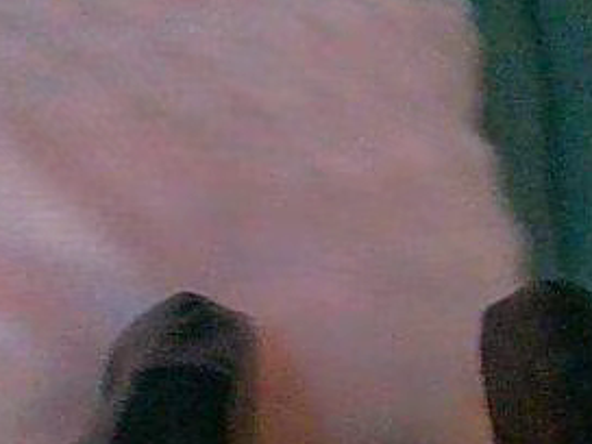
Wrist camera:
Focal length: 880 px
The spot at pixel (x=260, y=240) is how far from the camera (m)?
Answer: Estimated at 0.133 meters.
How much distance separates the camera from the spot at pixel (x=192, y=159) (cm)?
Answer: 14.4 centimeters.
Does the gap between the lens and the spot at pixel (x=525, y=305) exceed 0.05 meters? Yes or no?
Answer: yes
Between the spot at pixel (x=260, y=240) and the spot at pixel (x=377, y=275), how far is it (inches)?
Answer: approx 0.7 inches
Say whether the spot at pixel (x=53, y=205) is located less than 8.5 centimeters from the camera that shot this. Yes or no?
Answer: no
